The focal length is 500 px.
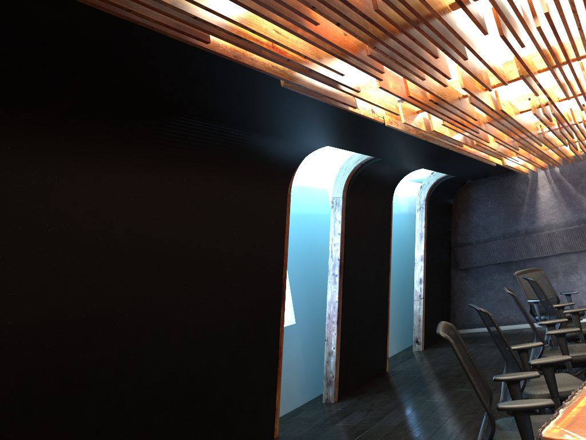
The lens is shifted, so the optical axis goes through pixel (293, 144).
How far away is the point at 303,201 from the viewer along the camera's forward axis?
839 centimetres

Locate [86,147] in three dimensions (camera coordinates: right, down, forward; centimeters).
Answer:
(-152, 2, 370)

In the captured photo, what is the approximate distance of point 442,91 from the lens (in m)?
4.30

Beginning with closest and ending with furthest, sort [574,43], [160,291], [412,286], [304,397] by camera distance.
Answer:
[574,43] < [160,291] < [304,397] < [412,286]

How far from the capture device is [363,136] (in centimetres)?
549

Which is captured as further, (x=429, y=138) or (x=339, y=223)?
(x=339, y=223)

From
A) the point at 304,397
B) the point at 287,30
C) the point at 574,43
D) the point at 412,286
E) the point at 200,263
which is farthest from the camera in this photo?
the point at 412,286

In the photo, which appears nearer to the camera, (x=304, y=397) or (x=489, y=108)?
(x=489, y=108)

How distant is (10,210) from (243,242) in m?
2.42

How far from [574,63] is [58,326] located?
6011 mm

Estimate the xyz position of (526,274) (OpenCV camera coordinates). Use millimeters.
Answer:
(3626, 2015, 7784)

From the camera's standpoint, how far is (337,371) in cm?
681

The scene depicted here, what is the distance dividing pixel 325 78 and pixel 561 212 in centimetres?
840

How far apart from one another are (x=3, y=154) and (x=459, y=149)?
5.36 meters

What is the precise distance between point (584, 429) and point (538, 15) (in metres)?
2.41

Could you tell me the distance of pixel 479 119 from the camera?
556 centimetres

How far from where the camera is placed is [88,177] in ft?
12.4

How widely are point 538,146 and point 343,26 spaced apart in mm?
5995

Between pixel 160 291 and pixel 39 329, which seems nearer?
pixel 39 329

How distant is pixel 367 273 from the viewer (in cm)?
757

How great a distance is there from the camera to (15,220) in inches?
131

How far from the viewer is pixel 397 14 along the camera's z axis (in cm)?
283

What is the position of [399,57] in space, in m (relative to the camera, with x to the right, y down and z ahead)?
(0.71, -0.58, 3.35)
